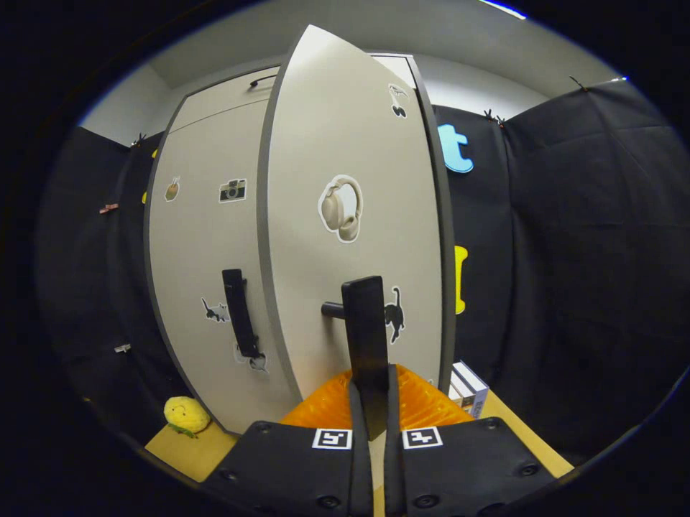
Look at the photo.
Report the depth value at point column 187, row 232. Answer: 9.8 in
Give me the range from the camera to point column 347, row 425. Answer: 2.8 in
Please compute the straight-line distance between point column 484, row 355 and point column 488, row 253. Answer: 21.3 in
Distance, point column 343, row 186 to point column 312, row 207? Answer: 1.3 in
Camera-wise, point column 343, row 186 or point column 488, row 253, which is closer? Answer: Point column 343, row 186
